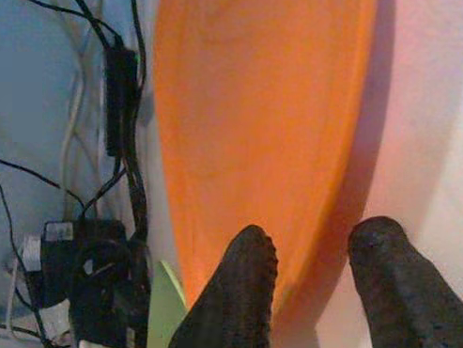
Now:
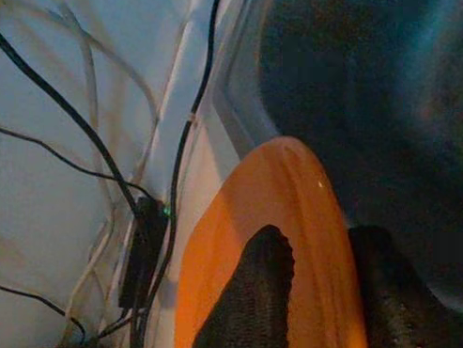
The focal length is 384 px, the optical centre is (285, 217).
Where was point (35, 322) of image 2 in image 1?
[33, 198]
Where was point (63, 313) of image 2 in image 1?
[58, 186]
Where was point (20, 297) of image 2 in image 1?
[11, 170]
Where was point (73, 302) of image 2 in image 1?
[65, 171]
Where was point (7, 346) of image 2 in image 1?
[12, 227]
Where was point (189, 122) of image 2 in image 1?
out of view
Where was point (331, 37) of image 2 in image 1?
out of view
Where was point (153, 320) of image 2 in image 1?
[142, 148]
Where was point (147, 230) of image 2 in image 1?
[119, 68]
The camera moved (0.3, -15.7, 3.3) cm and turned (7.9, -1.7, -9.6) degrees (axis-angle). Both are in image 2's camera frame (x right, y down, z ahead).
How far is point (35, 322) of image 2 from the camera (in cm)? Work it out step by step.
In image 1: (33, 198)
Lens distortion: small
With the camera's turn undone = (33, 198) rotated by (-7.9, 1.7, 9.6) degrees = (52, 211)
Shift in y = 211 − 322 = -111 px
Pixels from centre = 211 − 217 = -6 px
Depth = (focal length × move down − pixels from centre × move ahead) ÷ shift = (384 × (-15.7) − (-6) × 3.3) ÷ (-111) = (-6028.8 − (-19.8)) ÷ (-111) = -6009 ÷ (-111) = 54.1 cm
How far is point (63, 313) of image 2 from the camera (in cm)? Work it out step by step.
In image 1: (58, 186)
Lens distortion: small
With the camera's turn undone = (58, 186) rotated by (-7.9, 1.7, 9.6) degrees = (79, 203)
Shift in y = 203 − 313 = -110 px
Pixels from centre = 203 − 217 = -14 px
Depth = (focal length × move down − pixels from centre × move ahead) ÷ shift = (384 × (-15.7) − (-14) × 3.3) ÷ (-110) = (-6028.8 − (-46.2)) ÷ (-110) = -5982.6 ÷ (-110) = 54.4 cm
